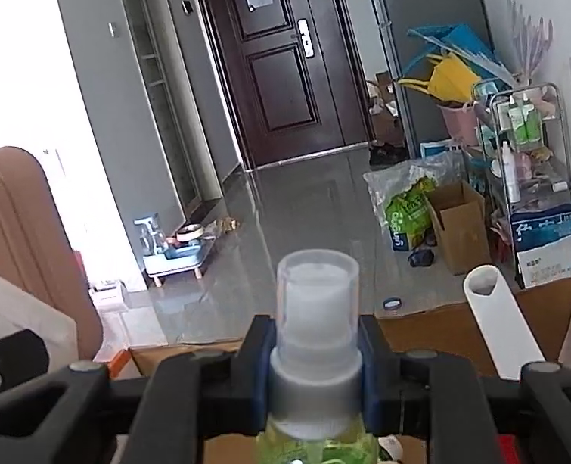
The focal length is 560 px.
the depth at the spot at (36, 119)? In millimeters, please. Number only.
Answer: 2552
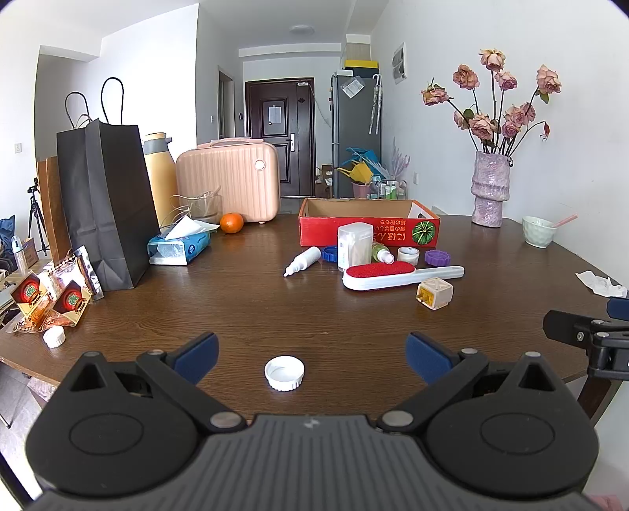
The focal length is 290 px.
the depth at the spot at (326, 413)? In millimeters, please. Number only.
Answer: 251
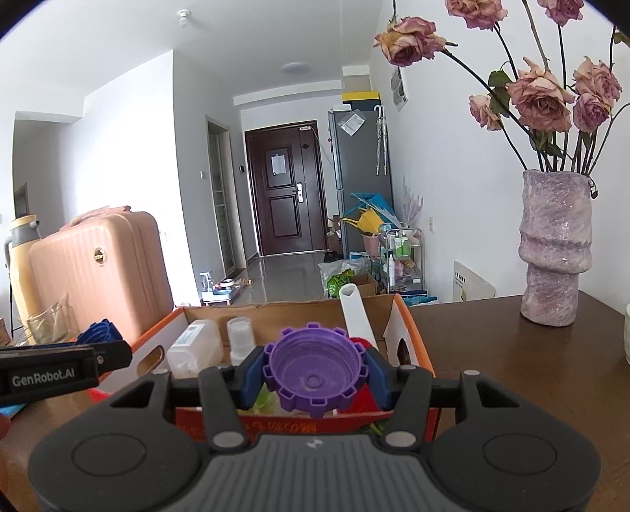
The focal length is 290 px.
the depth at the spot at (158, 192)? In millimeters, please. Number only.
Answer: 2376
